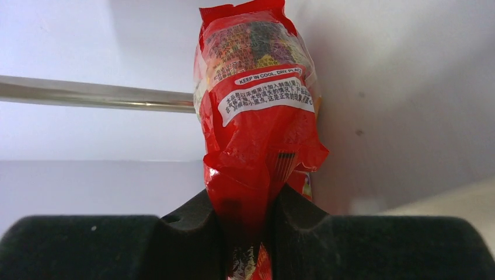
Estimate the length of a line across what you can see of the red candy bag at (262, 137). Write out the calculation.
Real span: about 4.5 cm
Opposite edges: (206, 146), (315, 129)
Span in pixels = sqrt((315 - 206)^2 + (146 - 129)^2) = 110 px
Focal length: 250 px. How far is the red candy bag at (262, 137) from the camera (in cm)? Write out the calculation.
Depth = focal length * real span / span in pixels = 250 * 4.5 / 110 = 10.2 cm
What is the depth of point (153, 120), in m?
0.554
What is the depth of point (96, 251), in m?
0.032
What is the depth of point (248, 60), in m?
0.108
